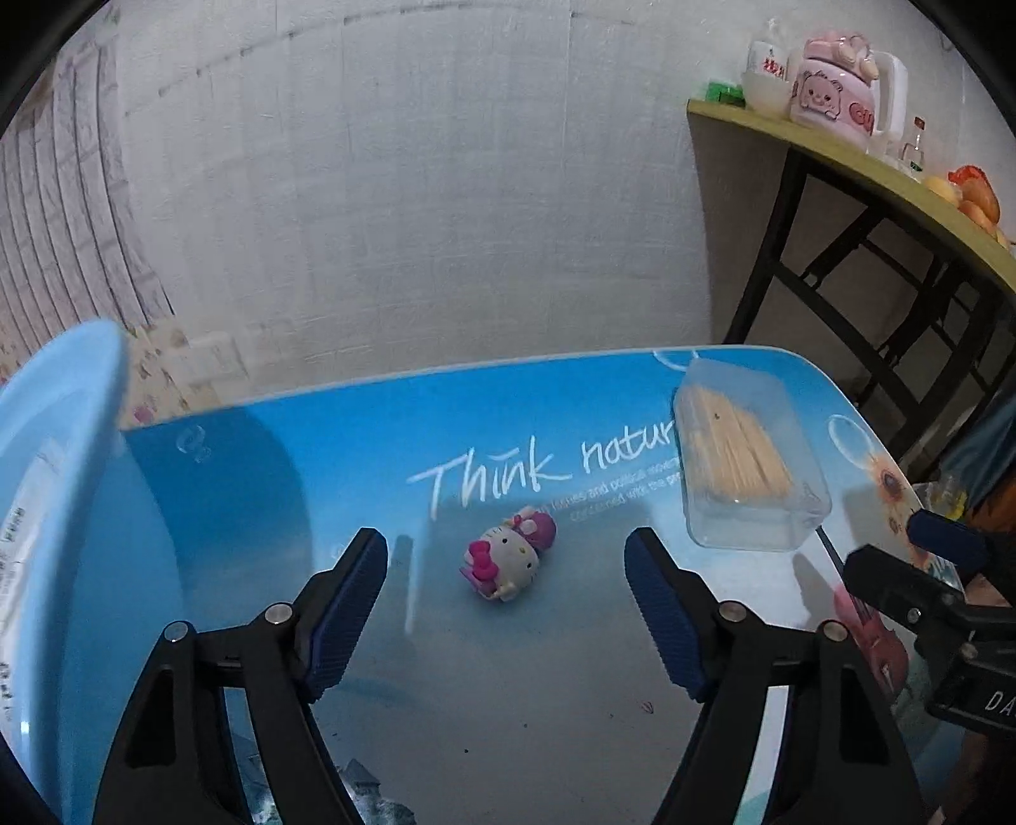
Grasp planning: width of the small pink-and-white cat toy? A rough figure will do. Tell me briefly. -> Probably around 22 millimetres.
Could you estimate how far the small pink-and-white cat toy is from the camera? A rough figure will do. Tell me briefly. -> Roughly 121 millimetres from the viewpoint.
